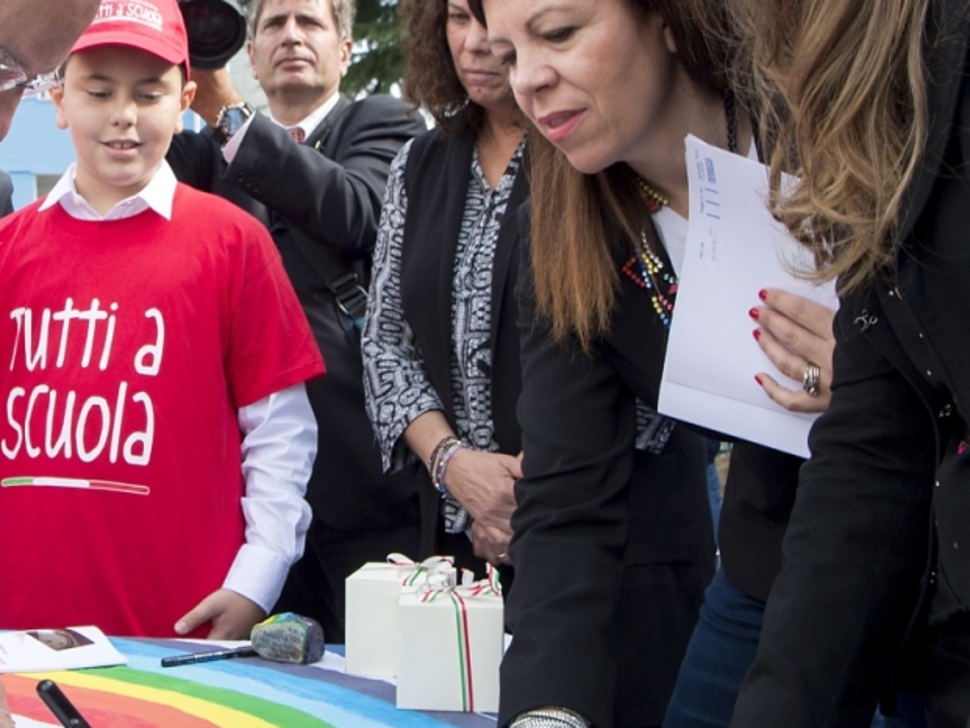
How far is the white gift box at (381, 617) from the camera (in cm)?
194.6
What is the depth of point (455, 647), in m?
1.80
